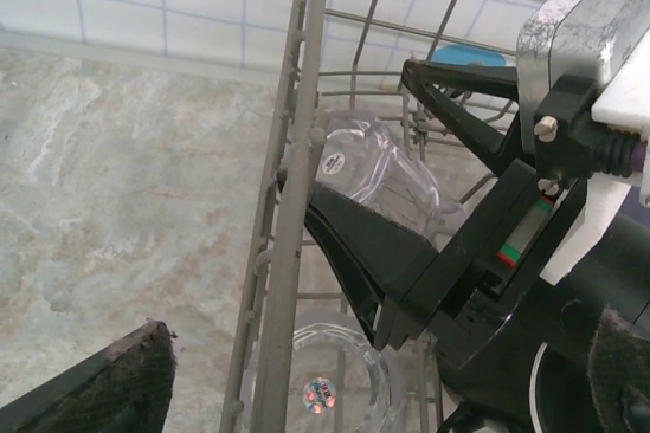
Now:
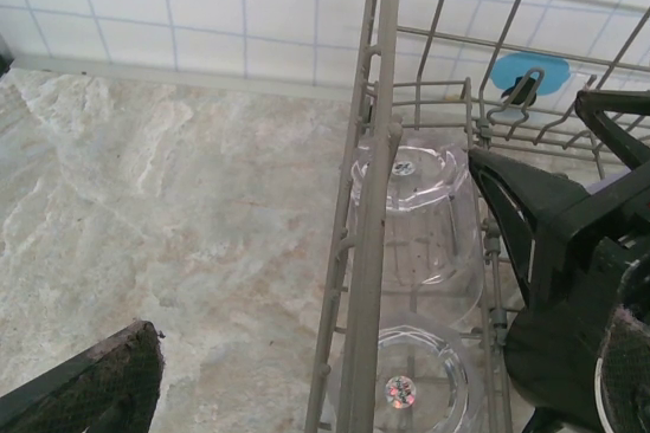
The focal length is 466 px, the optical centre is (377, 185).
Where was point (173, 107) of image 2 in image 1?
[77, 84]
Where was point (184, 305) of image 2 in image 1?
[81, 310]
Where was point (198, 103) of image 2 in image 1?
[107, 81]
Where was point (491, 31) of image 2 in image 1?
[430, 21]
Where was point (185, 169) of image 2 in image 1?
[89, 155]
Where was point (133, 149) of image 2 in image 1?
[25, 130]
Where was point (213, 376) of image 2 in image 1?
hidden
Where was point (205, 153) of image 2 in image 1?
[113, 137]
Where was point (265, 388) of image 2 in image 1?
[174, 400]
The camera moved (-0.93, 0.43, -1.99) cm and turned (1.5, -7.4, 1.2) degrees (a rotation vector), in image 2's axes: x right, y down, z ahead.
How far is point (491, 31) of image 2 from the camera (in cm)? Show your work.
Match in image 1: (430, 21)
Lens distortion: small
Corrected for the turn = (430, 21) rotated by (-1.5, 7.4, -1.2) degrees = (488, 29)
Parallax in x = 488 - 491 = -3 px, too small to triangulate
Estimated depth ≈ 46.6 cm
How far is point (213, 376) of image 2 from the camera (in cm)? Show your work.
Match in image 1: hidden, so can't triangulate
Estimated depth ≈ 30.9 cm
